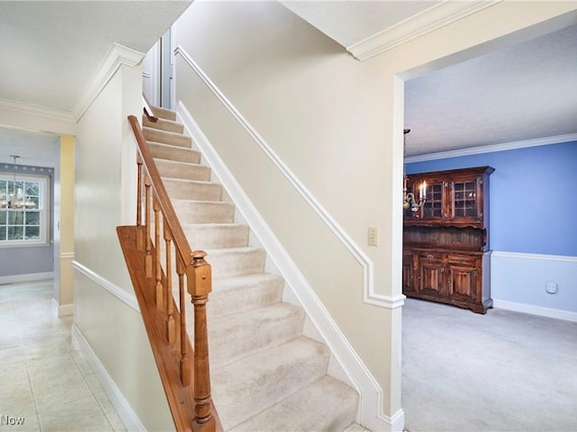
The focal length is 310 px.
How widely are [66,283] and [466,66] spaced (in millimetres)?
5233

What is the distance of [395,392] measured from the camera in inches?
70.8

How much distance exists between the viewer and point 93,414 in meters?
2.12

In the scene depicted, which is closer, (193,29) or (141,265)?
(141,265)

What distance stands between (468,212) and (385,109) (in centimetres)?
360

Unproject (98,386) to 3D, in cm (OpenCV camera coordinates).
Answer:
(-150, 135, 245)

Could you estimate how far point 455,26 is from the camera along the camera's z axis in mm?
1516

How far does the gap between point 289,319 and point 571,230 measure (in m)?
4.18

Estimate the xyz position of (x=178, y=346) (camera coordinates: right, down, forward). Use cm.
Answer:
(-56, 66, 157)

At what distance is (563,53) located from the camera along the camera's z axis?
84.1 inches

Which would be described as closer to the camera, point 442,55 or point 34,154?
point 442,55

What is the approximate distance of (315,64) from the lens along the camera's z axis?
89.4 inches

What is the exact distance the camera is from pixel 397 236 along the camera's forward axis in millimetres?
1804

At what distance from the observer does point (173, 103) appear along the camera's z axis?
14.3 ft

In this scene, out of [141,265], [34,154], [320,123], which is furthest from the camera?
[34,154]

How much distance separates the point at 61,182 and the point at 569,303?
274 inches

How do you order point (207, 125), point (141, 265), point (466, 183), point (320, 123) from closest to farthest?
point (141, 265) → point (320, 123) → point (207, 125) → point (466, 183)

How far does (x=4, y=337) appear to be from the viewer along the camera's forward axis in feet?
11.3

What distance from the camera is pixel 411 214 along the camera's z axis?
528 cm

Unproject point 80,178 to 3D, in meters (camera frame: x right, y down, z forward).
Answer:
(-1.99, -0.36, 2.99)

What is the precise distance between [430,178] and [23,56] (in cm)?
499

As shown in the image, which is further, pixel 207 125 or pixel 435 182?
pixel 435 182

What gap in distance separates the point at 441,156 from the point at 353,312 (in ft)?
13.9
